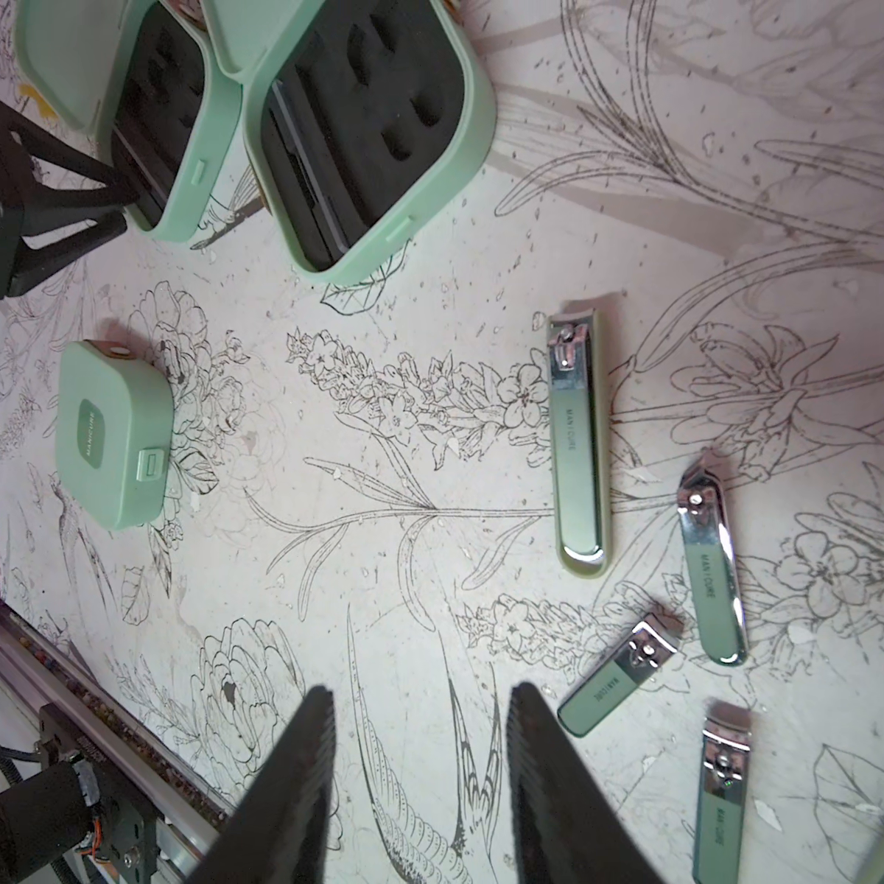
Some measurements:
> How is the shiny nail clipper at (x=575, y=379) positioned relative to the camera? Give its x, y, z in centimetres, where the axes are x forward, y left, z up.
16.4, -5.2, 1.6
